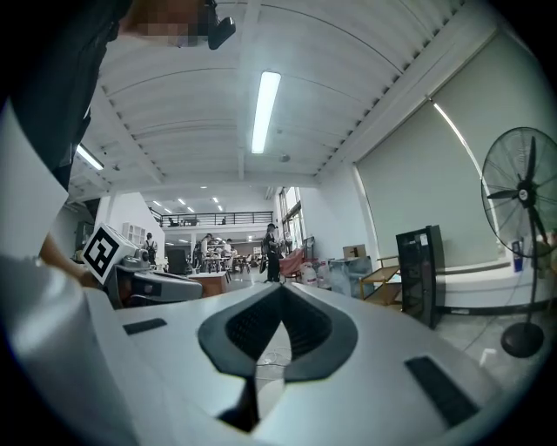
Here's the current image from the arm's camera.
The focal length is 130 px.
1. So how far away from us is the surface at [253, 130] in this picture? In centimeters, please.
Around 142.9 cm.
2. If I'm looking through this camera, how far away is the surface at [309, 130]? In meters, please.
Around 1.868 m.
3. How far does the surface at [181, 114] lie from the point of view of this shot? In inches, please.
Around 46.8 in.
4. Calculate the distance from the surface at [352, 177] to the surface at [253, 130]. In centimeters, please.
Around 184.2 cm.
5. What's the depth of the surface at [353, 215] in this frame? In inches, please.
Around 88.2 in.
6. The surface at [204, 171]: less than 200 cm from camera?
Nope.
